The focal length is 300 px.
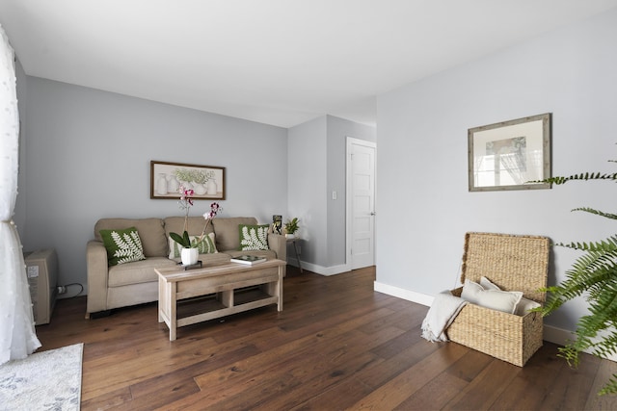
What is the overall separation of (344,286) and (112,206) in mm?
3032

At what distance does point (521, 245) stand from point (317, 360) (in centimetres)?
187

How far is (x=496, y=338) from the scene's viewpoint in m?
2.09

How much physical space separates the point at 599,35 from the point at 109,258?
4.55 meters

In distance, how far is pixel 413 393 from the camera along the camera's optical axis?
1714 mm

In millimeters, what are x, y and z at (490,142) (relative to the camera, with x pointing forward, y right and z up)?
(2676, 1618, 558)

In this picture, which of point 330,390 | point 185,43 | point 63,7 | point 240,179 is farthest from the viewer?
point 240,179

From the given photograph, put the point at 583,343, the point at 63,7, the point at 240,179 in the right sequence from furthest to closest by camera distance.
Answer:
1. the point at 240,179
2. the point at 63,7
3. the point at 583,343

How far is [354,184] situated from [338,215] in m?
0.59

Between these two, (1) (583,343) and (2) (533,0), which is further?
(2) (533,0)

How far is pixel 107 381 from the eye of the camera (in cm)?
182

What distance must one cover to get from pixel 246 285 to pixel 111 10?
92.5 inches

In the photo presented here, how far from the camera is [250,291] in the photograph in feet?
10.8

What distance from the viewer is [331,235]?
450cm

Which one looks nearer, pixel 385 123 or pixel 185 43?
pixel 185 43

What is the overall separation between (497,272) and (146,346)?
115 inches

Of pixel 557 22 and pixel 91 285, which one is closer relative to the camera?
pixel 557 22

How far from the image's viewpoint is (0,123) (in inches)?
80.1

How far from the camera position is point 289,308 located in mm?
3074

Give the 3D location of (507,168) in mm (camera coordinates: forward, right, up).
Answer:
(2570, 1703, 313)

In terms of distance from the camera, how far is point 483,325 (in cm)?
217

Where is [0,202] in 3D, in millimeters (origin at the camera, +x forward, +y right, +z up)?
(2020, -2070, 19)

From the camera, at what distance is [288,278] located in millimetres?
4293
